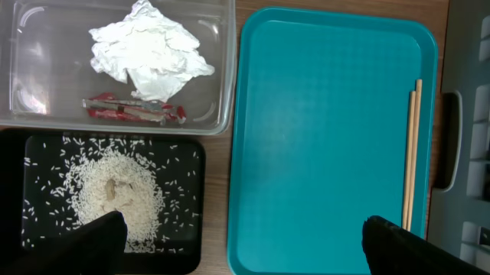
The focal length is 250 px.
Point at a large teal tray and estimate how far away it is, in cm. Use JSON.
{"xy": [332, 65], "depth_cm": 38.2}
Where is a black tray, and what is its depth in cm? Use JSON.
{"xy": [26, 141], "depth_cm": 34.8}
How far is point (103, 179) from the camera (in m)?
0.354
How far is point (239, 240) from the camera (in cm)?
37.5
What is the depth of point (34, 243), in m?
0.352
